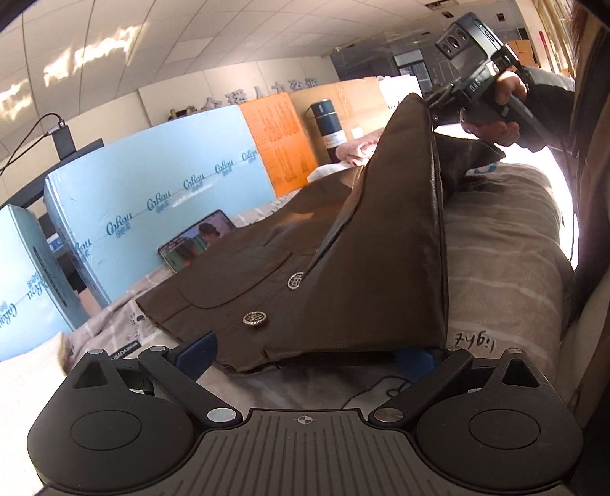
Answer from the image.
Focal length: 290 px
Tell me: the point at <211, 45> or the point at <384, 37>, which is nearer the camera? -> point at <211, 45>
which one closer to camera, the point at <492, 239> or the point at <527, 348>? -> point at <527, 348>
In this picture, how far from the camera is the point at <292, 248>? Answer in cm. -> 35.0
Camera-to-point at <209, 132> range? Answer in cm. -> 53.2
